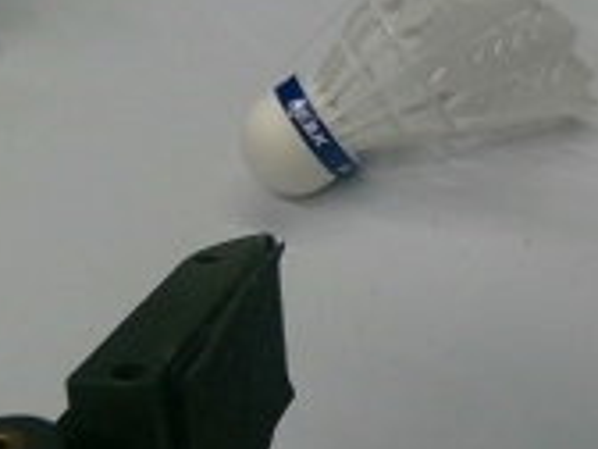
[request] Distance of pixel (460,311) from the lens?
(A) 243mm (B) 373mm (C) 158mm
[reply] (C)
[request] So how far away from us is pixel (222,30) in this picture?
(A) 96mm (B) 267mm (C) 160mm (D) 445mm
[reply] (B)
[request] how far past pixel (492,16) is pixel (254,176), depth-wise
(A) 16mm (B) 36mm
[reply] (B)
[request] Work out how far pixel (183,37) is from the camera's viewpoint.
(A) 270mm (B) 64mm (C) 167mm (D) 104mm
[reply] (A)
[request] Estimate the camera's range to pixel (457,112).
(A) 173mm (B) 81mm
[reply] (A)
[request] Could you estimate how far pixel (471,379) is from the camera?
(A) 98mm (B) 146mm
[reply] (B)
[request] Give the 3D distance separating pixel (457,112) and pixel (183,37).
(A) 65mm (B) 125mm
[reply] (B)
